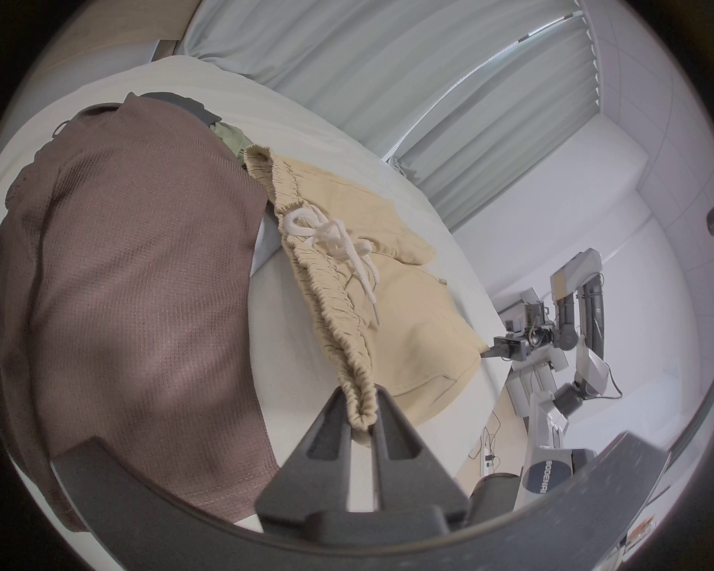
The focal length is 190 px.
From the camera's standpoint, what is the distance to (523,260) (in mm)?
1664

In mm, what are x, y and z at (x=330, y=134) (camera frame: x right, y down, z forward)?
(-112, -658, 701)

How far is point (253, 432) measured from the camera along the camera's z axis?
0.098 m

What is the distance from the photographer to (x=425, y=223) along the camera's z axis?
81.5cm

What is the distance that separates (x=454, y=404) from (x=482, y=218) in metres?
2.280

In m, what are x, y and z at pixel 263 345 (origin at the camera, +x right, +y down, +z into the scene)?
(-0.077, 0.050, 0.147)

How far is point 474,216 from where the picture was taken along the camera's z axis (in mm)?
1962

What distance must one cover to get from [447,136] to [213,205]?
1615 millimetres

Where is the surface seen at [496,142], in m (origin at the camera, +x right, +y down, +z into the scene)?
(1.204, -1.231, 1.180)

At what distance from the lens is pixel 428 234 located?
2.448 ft

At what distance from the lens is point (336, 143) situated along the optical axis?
652 millimetres

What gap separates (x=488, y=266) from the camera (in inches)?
75.04

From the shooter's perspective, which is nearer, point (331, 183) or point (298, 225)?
point (298, 225)

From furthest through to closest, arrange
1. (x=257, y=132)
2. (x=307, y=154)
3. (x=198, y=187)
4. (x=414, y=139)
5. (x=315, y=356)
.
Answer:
(x=414, y=139) > (x=307, y=154) > (x=257, y=132) > (x=315, y=356) > (x=198, y=187)

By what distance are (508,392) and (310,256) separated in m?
2.757

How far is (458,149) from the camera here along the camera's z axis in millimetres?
1233

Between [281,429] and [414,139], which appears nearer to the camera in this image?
[281,429]

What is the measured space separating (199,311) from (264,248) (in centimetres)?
9.3

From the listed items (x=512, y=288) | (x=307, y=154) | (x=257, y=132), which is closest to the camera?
(x=257, y=132)

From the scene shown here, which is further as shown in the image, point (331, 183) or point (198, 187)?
point (331, 183)

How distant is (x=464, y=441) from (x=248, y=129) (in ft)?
2.288

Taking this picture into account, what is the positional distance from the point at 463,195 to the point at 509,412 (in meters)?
2.333

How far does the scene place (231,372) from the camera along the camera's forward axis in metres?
0.111
